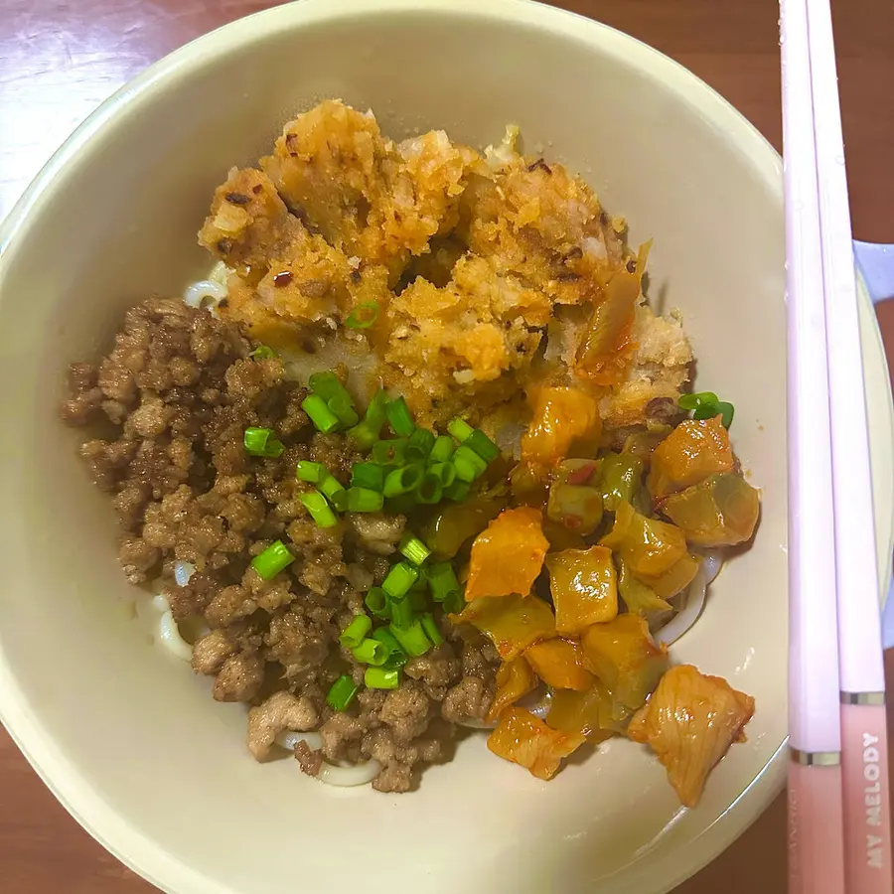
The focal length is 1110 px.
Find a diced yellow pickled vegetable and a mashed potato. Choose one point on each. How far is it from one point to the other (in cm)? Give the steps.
Diced yellow pickled vegetable: pixel (691, 726), depth ~ 18.6 cm
Mashed potato: pixel (442, 268), depth ~ 21.7 cm
Offset across the image ~ 9.2 cm
Depth offset = 21.7 - 18.6 = 3.1 cm
Straight-line distance = sqrt(offset across the image**2 + depth offset**2) = sqrt(9.2**2 + 3.1**2) = 9.7 cm
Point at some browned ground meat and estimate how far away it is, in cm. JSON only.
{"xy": [236, 518], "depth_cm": 20.0}
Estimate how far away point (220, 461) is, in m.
0.204
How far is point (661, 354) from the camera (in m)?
0.211
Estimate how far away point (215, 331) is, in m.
0.207
